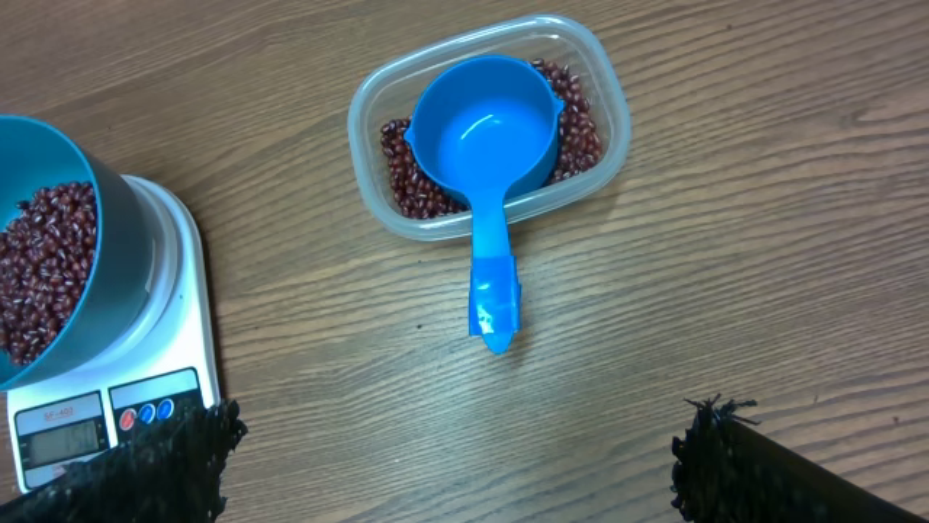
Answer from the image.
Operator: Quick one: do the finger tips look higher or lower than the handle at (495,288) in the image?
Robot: In the image, the finger tips appear lower than the handle at (495,288).
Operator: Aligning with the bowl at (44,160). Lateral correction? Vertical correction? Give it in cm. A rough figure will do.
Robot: 28 cm left and 0 cm up in the tool frame.
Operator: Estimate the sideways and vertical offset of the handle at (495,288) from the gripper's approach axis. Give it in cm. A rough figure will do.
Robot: To line the gripper up with the handle at (495,288) in its own frame, it should move 2 cm right and 4 cm down.
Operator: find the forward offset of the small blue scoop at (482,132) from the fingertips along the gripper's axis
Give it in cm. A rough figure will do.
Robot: 25 cm along the approach axis.
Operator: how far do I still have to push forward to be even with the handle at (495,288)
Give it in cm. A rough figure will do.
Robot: 14 cm along the approach axis.
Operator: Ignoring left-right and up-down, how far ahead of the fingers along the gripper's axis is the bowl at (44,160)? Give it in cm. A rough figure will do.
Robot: 24 cm from the fingertips.
